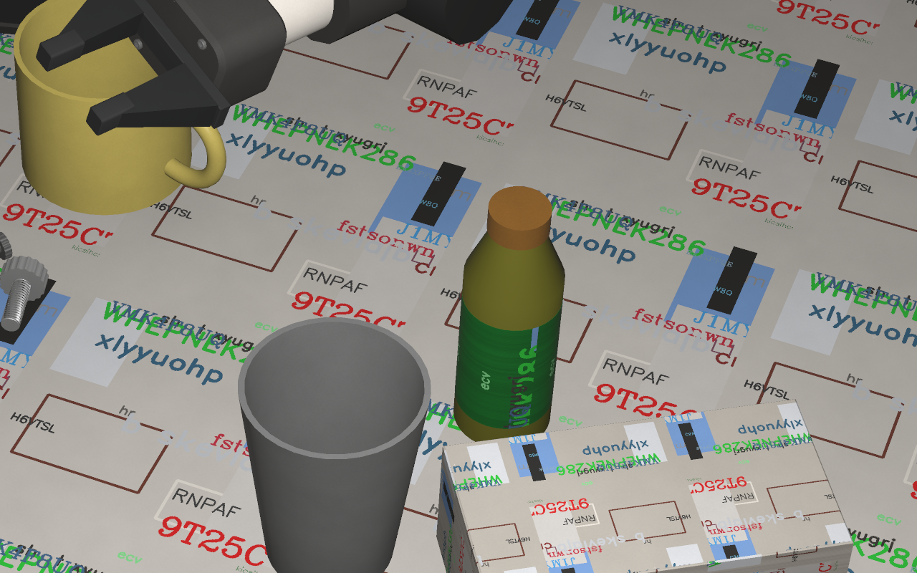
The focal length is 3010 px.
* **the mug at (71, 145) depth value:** 156 cm
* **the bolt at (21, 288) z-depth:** 153 cm
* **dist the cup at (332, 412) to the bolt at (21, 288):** 20 cm
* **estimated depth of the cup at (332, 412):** 143 cm
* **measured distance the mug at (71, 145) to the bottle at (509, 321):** 28 cm
